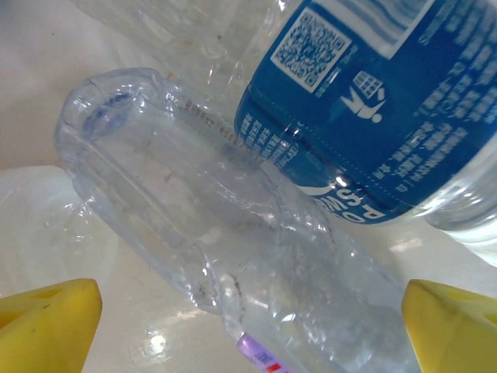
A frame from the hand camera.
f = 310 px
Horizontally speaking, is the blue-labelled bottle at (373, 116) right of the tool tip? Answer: Yep.
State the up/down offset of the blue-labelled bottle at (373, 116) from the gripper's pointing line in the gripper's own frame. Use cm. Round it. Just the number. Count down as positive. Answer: -6
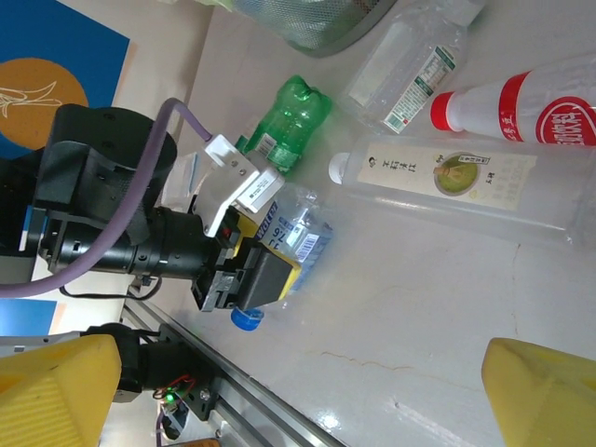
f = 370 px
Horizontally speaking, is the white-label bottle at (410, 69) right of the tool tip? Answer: Yep.
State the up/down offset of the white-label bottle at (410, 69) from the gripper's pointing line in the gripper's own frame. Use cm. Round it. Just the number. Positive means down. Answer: -5
